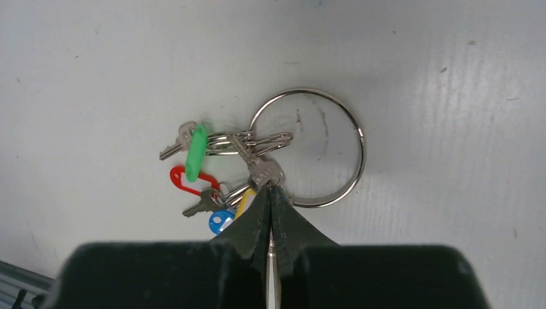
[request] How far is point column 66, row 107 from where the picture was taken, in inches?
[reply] 10.8 inches
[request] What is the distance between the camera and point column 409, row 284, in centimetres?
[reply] 3.0 centimetres
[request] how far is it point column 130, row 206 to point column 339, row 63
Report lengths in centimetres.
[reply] 24.4 centimetres
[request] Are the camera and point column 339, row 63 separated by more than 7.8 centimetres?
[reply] Yes
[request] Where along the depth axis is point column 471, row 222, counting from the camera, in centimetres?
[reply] 16.6 centimetres
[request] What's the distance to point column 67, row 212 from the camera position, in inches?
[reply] 13.0 inches
